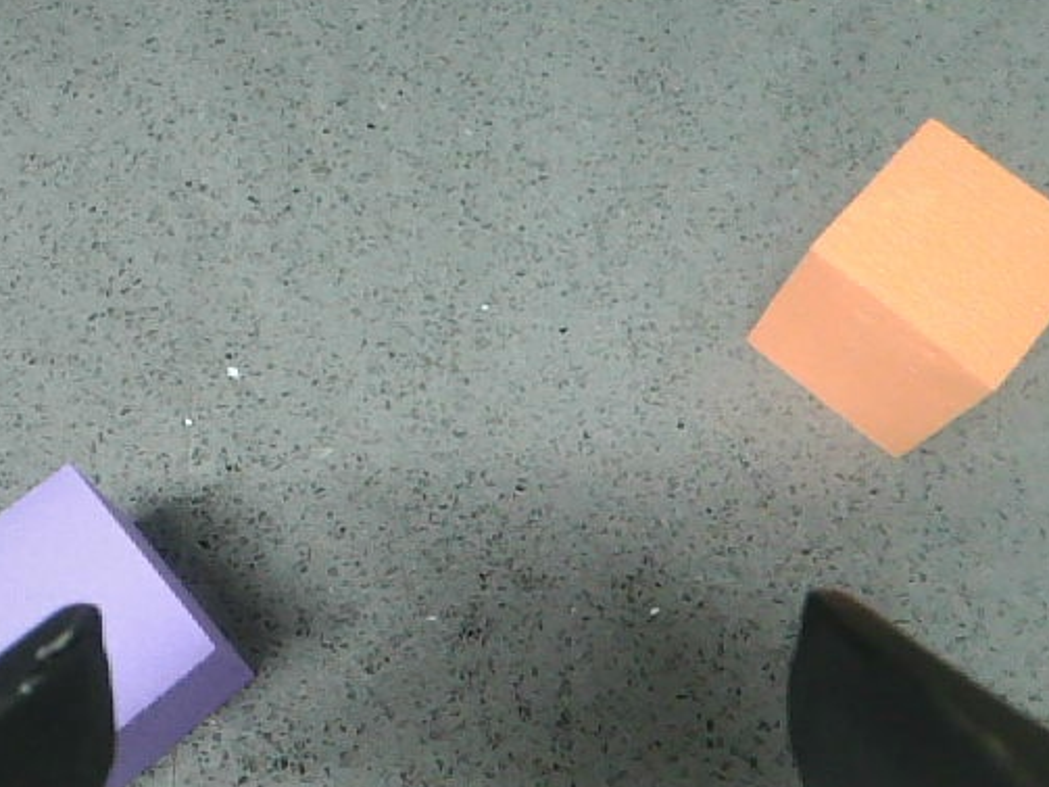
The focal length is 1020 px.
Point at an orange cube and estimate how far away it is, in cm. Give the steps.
Location: (920, 299)
Edges: (834, 220), (1016, 360)
Size in pixels = sqrt((1016 - 834)^2 + (360 - 220)^2) = 230 px
Real size ≈ 5.9 cm
Distance = focal length * real size / size in pixels = 1020 * 5.9 / 230 = 26.2 cm
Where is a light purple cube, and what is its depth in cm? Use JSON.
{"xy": [63, 545], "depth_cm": 24.5}
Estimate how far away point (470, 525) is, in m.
0.312
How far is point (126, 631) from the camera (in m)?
0.239
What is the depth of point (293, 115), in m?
0.361
